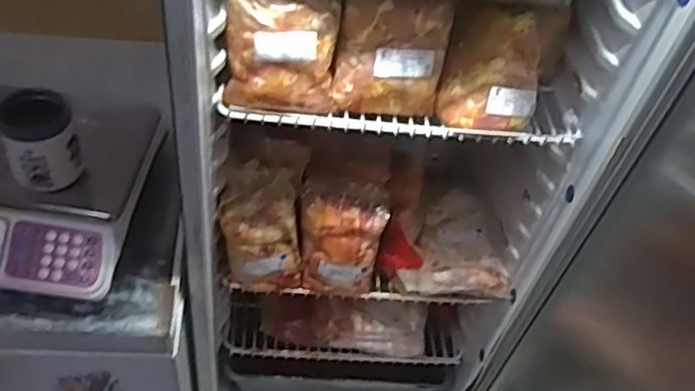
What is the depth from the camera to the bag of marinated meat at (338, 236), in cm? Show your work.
Edges: (344, 179), (344, 295)
True size across the view: about 17.7 cm
Size in the image = 295 - 179 = 116 px
Focal length: about 660 px
Distance from the camera = focal length * true size / size in the image = 660 * 17.7 / 116 = 100.7 cm
